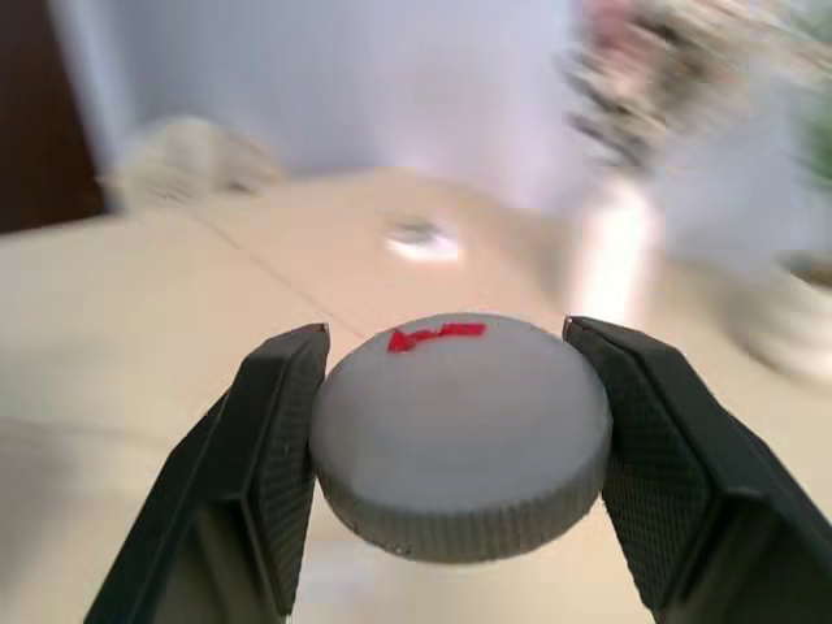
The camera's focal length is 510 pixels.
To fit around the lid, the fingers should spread 0.045 metres.
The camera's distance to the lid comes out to 0.073 metres.
